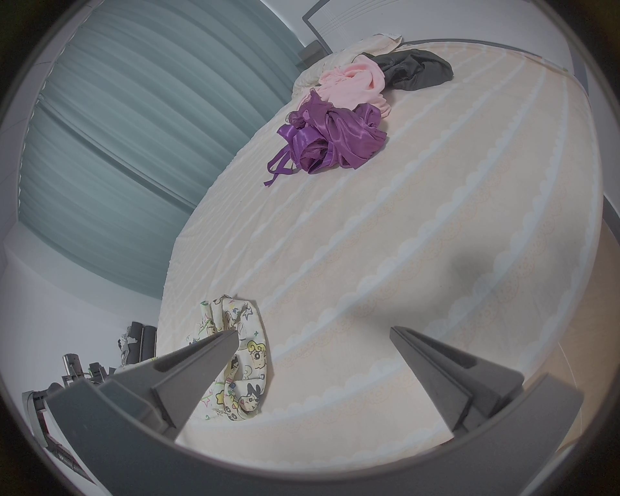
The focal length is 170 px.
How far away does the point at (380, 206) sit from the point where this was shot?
The depth is 19.8 cm.
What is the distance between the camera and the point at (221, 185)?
Looks like 85.1 cm.
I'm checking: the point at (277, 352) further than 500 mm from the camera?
no
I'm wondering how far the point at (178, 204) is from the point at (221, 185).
~84.6 cm
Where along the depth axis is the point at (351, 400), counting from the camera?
Approximately 12.3 cm.
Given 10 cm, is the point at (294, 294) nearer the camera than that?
no
